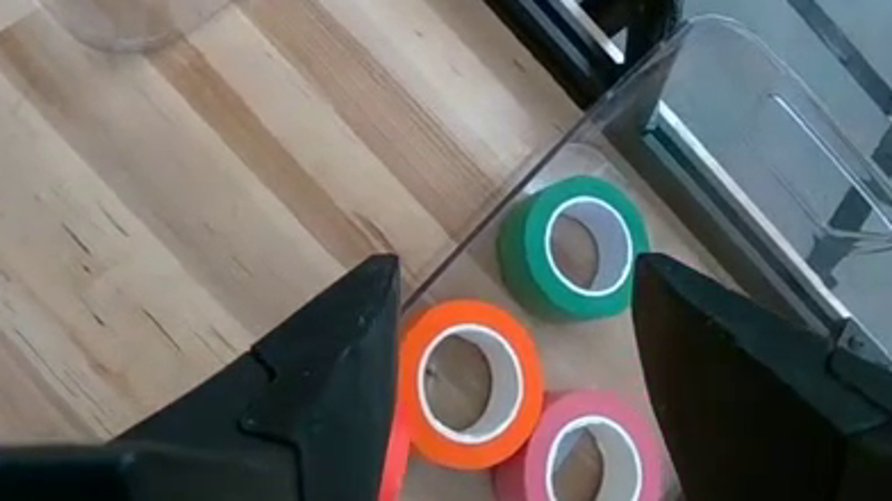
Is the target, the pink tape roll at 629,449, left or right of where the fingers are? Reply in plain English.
Measured against the claw, the pink tape roll at 629,449 lies right.
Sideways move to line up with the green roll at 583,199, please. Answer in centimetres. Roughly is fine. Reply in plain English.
Centering the tool tip on the green roll at 583,199 calls for a sideways translation of 4 centimetres right.
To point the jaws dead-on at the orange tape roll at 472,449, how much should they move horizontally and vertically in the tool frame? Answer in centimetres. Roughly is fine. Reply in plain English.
The alignment correction needed for the orange tape roll at 472,449 in the tool frame is 1 centimetre left and 14 centimetres down.
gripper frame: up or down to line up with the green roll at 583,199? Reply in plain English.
To aim directly at the green roll at 583,199, the end effector must shift, in its own frame, down.
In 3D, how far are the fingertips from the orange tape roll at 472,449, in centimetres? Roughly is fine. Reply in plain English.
Measured at the fingertips, my distance to the orange tape roll at 472,449 is 18 centimetres.
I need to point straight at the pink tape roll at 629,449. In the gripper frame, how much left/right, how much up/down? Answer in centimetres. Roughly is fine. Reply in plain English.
The sideways and vertical offset from the gripper's axis to the pink tape roll at 629,449 is 6 centimetres right and 16 centimetres down.
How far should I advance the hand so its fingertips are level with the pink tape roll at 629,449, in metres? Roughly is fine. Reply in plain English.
For the fingertips to be even with the pink tape roll at 629,449, the arm must advance 0.14 metres.
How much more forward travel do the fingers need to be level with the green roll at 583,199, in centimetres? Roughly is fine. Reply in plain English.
To be level with the green roll at 583,199, the gripper must still advance 20 centimetres.
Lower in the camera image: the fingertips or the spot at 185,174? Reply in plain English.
In the camera image, the fingertips appear lower than the spot at 185,174.
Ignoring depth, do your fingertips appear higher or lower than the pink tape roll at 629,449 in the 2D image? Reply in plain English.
In the 2D image, the fingertips appear higher than the pink tape roll at 629,449.
